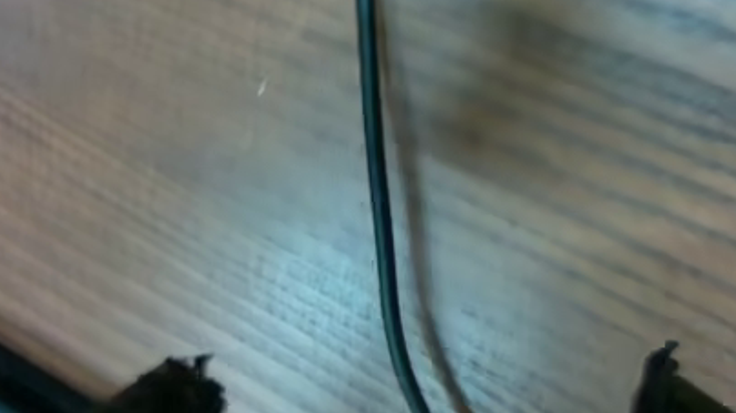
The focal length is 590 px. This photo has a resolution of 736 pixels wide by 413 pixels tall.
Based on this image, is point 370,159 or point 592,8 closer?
point 592,8

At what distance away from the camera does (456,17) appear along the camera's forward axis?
0.454 ft

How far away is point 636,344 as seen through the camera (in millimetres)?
149

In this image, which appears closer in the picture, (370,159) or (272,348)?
(370,159)

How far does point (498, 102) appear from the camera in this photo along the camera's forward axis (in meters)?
0.141

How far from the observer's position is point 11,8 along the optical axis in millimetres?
172

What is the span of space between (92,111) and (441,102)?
0.331 ft

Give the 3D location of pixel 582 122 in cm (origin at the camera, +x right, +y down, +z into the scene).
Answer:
(5.2, -2.0, 13.7)

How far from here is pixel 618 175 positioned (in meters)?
0.138

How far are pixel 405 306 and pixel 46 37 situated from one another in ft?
0.412

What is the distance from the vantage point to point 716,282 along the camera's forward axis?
0.456 ft

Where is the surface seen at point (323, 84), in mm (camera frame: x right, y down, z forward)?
(-11, -32, 153)

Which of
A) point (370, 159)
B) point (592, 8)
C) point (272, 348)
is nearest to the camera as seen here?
point (592, 8)

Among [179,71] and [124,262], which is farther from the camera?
[124,262]

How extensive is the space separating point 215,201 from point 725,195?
134 millimetres

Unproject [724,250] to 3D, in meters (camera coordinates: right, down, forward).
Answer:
(0.087, 0.011, 0.136)

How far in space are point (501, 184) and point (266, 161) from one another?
6.4 cm

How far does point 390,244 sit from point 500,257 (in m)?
0.029

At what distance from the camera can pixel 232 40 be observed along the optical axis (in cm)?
15.7

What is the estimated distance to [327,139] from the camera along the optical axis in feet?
0.515

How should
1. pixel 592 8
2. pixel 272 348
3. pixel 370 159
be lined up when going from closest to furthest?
1. pixel 592 8
2. pixel 370 159
3. pixel 272 348

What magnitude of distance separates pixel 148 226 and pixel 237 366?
50mm

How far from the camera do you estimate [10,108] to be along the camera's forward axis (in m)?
0.183
